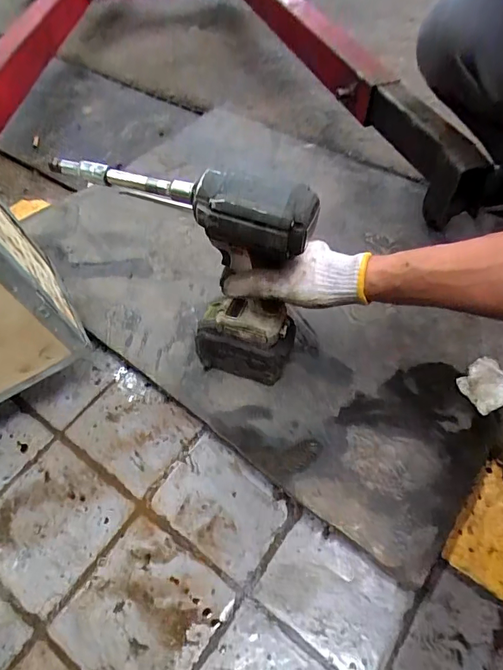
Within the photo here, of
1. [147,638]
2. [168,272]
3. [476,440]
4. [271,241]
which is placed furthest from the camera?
[168,272]

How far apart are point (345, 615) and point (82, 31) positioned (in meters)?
1.649

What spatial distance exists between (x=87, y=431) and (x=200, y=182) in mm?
367

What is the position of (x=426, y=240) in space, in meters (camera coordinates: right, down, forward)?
(0.329, -0.178, 0.801)

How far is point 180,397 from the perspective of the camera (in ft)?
1.878

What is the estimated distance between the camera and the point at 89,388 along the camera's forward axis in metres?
0.610

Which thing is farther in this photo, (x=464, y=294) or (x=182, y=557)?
(x=182, y=557)

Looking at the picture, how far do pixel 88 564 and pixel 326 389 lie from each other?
361 mm

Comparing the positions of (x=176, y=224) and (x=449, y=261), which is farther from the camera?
(x=176, y=224)

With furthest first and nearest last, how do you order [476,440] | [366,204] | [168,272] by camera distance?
[366,204] → [168,272] → [476,440]

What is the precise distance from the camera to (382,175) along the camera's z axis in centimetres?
86.9

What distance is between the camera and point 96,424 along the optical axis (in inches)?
22.81

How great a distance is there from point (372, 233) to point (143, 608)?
2.208ft

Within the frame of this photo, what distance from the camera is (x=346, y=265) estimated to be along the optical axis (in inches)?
17.68

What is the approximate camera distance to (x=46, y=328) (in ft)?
1.583

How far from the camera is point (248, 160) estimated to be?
0.981 meters

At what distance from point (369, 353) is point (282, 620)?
36.2 centimetres

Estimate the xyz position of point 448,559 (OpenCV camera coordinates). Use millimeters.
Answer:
(223, 253, 481)

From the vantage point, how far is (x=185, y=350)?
624mm

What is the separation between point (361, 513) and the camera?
484 mm

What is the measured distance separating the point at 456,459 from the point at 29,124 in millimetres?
1108

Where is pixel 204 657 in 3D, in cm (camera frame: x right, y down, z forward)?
(-4.8, 32.9, 43.5)
